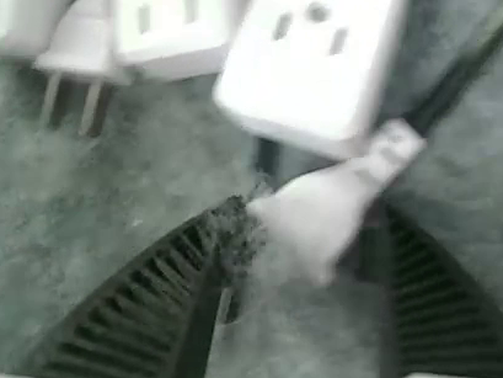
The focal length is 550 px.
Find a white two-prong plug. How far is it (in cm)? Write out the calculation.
Pixel: (319, 209)
Edge pixels: (285, 245), (411, 127)
Span in pixels = √((411 − 285)² + (245 − 127)²) = 173 px
True span ≈ 3.9 cm
Distance from the camera = focal length × true span ÷ span in pixels = 550 × 3.9 ÷ 173 = 12.4 cm
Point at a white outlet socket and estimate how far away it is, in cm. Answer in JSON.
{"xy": [316, 41], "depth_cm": 11.4}
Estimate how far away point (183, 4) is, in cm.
12.5
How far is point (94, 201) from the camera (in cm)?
15.1
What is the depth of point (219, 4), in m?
0.122
